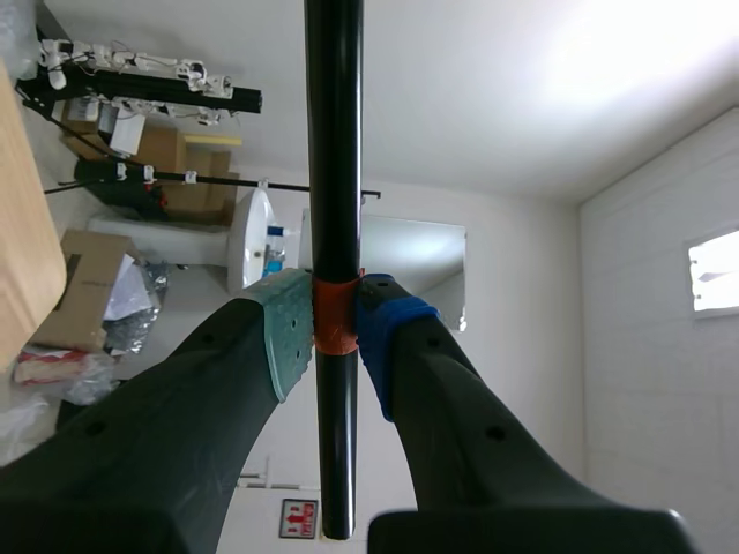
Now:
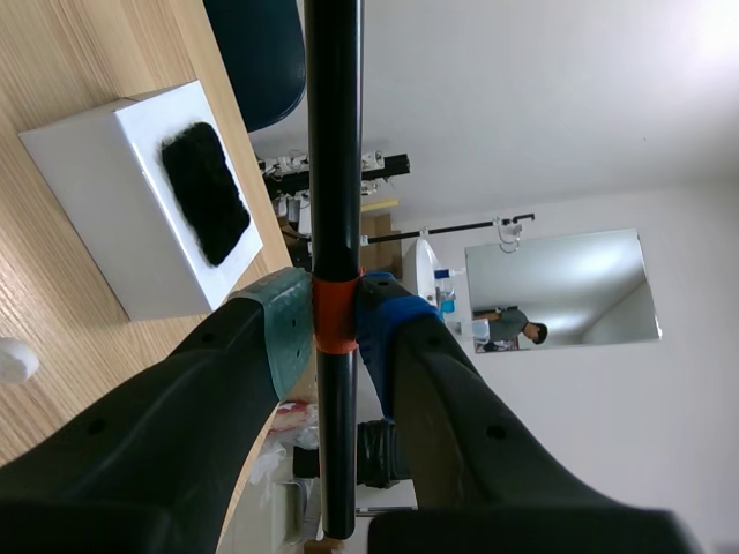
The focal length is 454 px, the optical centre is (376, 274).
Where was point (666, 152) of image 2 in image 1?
[505, 164]
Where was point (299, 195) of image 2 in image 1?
[118, 102]
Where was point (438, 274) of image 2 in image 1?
[271, 230]
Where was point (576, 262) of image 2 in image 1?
[407, 244]
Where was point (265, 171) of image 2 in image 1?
[70, 56]
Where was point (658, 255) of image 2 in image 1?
[477, 255]
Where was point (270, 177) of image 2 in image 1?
[78, 66]
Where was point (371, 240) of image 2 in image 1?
[200, 179]
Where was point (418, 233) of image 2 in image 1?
[256, 184]
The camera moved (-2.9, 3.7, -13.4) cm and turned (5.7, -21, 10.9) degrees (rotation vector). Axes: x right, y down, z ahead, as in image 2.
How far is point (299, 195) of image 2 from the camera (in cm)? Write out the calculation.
Match in image 1: (118, 102)
Lens distortion: small
Without the rotation = (118, 102) rotated by (-5.7, 21, -10.9) degrees = (291, 199)
Disparity in x = 291 - 299 = -8 px, too small to triangulate
Depth ~ 219.9 cm
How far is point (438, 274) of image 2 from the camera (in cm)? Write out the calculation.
Match in image 1: (271, 230)
Lens distortion: small
Without the rotation = (271, 230) rotated by (-5.7, 21, -10.9) degrees = (437, 280)
Disparity in y = 280 - 274 = 6 px, too small to triangulate
Depth ~ 255.6 cm
